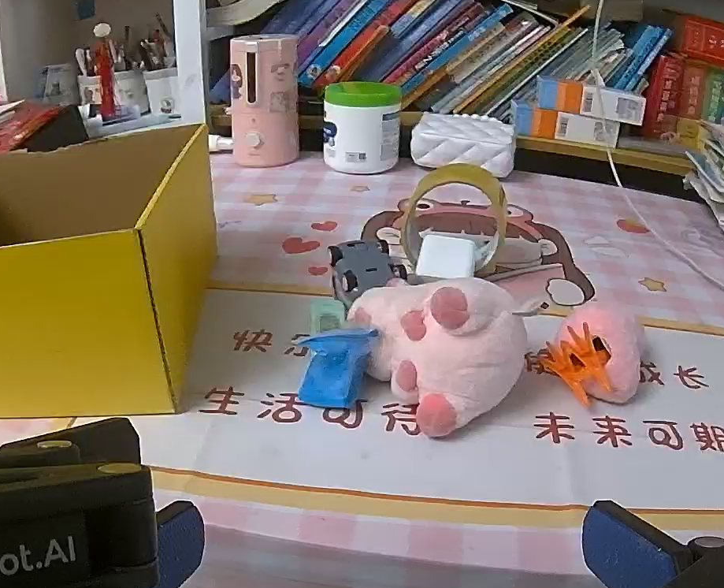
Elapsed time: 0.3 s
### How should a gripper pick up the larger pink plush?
Squeeze its soft body gently

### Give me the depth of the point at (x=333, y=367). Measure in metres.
0.333 metres.

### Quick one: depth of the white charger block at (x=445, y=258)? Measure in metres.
0.445 metres.

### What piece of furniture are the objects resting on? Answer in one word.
Table

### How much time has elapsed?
0.3 s

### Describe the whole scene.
A robot gripper reaches over a table with a pink checked cover printed with cartoon art and Chinese writing. Plush toys, an upside-down toy car, a roll of tape and other small items lie in the middle, with an open yellow box on the left. Behind them are a few containers and a shelf full of books.

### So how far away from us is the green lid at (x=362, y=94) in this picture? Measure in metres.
0.654 metres.

